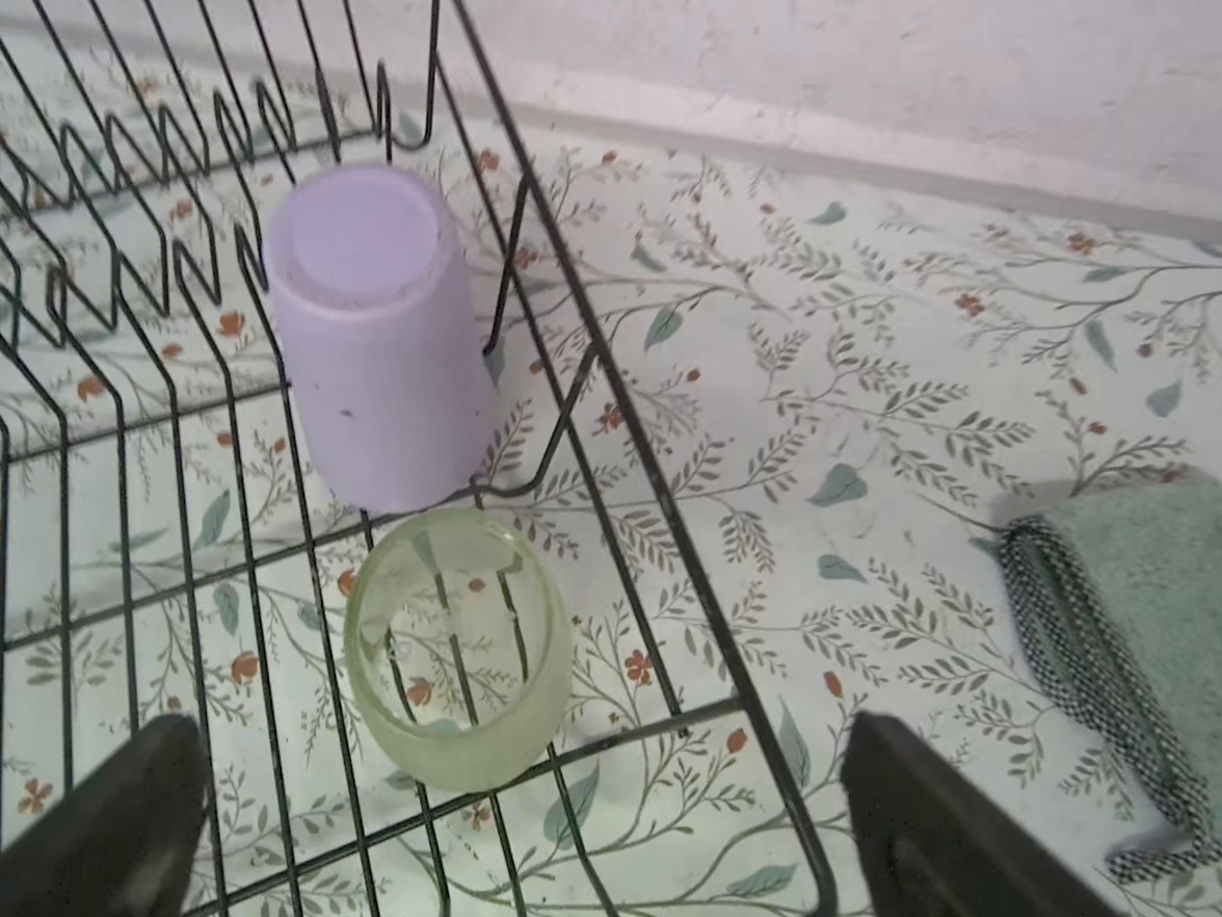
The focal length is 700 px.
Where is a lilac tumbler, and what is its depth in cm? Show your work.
Location: (365, 260)
Opposite edges: (284, 360), (474, 316)
Apparent span = √((474 − 284)² + (360 − 316)²) = 195 px
Actual span ≈ 6.6 cm
Depth = focal length × actual span / apparent span = 700 × 6.6 / 195 = 23.7 cm
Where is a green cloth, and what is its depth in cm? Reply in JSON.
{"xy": [1190, 650], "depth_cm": 30.1}
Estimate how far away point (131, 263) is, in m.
0.404
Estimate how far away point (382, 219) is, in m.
0.223
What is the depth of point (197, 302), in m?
0.392
